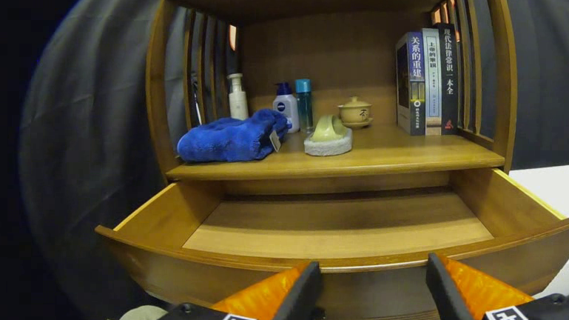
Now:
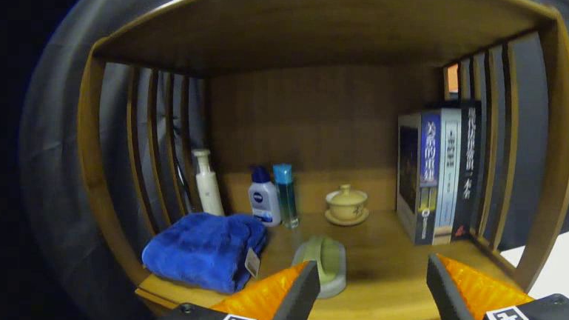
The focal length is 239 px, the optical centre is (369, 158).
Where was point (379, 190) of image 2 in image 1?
[382, 104]
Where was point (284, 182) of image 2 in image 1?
[303, 91]
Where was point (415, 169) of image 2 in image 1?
[406, 72]
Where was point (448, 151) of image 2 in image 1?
[430, 56]
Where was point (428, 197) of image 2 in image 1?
[417, 90]
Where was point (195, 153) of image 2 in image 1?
[230, 76]
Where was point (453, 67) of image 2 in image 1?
[437, 10]
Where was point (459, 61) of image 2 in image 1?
[440, 4]
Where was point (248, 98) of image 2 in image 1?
[275, 38]
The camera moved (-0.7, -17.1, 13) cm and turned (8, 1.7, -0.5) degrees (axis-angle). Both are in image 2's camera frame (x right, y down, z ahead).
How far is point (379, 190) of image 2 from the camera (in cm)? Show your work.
Match in image 1: (382, 104)
Lens distortion: too large to triangulate
Depth ≈ 58.8 cm
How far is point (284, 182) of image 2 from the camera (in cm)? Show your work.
Match in image 1: (303, 91)
Lens distortion: too large to triangulate
Depth ≈ 48.5 cm
